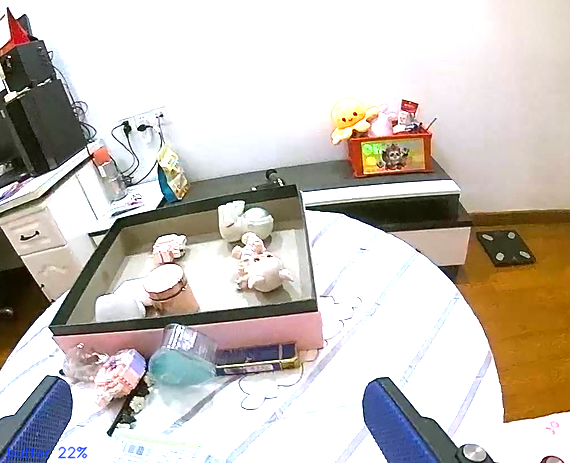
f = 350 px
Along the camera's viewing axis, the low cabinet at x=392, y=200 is 1.18m out.
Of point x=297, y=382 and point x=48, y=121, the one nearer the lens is point x=297, y=382.
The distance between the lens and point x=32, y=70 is 1.03m.
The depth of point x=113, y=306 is 0.31m.
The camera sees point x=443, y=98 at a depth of 1.32m.
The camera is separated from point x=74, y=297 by 0.35m.
